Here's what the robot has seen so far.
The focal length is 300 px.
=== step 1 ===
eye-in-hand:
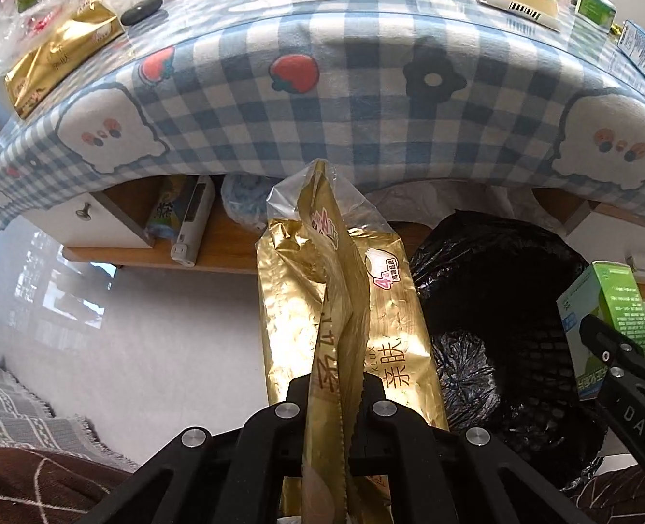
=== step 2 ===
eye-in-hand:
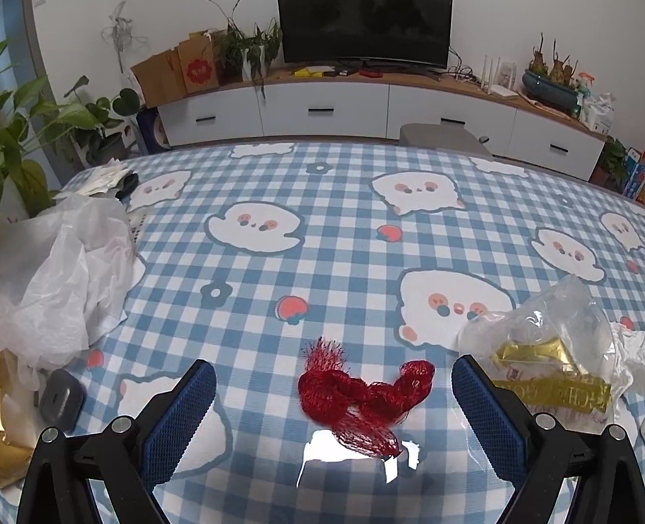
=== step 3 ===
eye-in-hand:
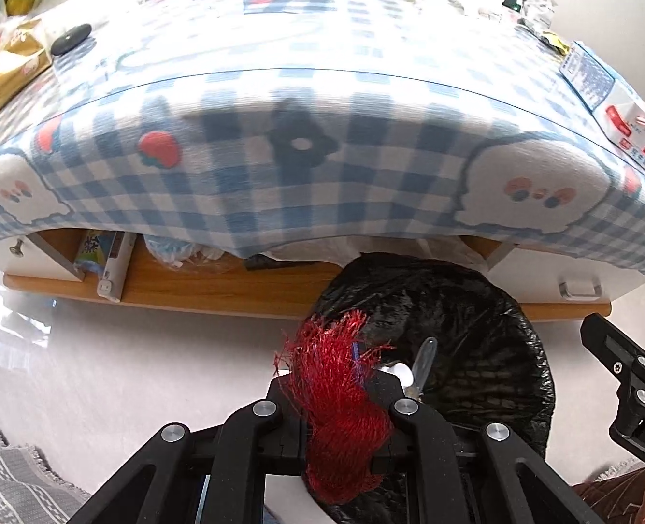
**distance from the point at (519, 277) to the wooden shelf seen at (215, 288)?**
~38.5 cm

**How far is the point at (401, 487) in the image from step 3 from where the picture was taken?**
~25.9 cm

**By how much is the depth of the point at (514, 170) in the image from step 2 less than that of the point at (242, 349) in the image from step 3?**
14.0 cm

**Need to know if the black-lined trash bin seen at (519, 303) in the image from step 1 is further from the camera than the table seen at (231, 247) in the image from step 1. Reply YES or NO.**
NO

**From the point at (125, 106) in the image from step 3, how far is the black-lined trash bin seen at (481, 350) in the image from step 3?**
~40.1 cm

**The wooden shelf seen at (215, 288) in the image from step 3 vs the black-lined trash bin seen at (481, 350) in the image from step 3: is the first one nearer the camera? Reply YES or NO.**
NO

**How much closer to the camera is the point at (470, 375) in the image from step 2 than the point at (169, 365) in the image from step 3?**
38.1 cm

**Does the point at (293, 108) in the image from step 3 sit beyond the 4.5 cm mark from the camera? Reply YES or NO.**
YES

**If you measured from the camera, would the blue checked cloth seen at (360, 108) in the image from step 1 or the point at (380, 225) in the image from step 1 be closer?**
the blue checked cloth seen at (360, 108) in the image from step 1

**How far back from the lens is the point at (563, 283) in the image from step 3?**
~30.8 cm

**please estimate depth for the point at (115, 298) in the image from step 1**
~59.1 cm

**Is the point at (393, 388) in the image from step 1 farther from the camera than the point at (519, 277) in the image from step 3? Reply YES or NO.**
NO

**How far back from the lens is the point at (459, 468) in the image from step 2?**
~13.7 cm

